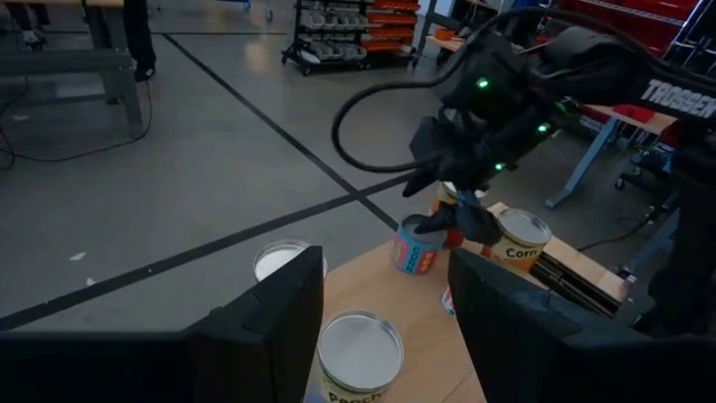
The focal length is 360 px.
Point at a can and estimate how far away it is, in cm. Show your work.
Pixel: (416, 246)
Edges: (397, 235), (436, 254)
Size in the image = √((436 - 397)² + (254 - 235)²) = 43 px
Real size ≈ 5.7 cm
Depth = focal length × real size / size in the image = 360 × 5.7 / 43 = 47.7 cm
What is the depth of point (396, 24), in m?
4.996
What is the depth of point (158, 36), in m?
4.220
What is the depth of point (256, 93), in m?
3.436
